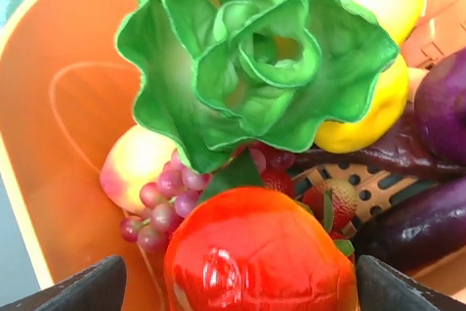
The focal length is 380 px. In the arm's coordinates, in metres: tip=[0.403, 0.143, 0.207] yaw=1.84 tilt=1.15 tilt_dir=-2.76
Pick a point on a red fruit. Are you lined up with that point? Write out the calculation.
Red fruit: pixel (262, 285)
Going straight down, the gripper lands at: (240, 264)
Offset right in the picture ≈ 0.011 m
Offset up in the picture ≈ -0.009 m
Picture right, in the arm's axes = (cos(yaw), sin(yaw)) = (cos(1.84), sin(1.84)) = (-0.266, 0.964)
Picture up, in the arm's axes = (-sin(yaw), cos(yaw)) = (-0.964, -0.266)
Move = offset right × picture right + offset up × picture up = 0.011 × (-0.266, 0.964) + (-0.009) × (-0.964, -0.266) = (0.006, 0.013) m
New position = tip + move = (0.403, 0.143) + (0.006, 0.013) = (0.409, 0.156) m
Length of the move = √(0.006² + 0.013²) = 0.014 m
Lined up (within 0.02 m)? 0.014 < 0.02, so yes
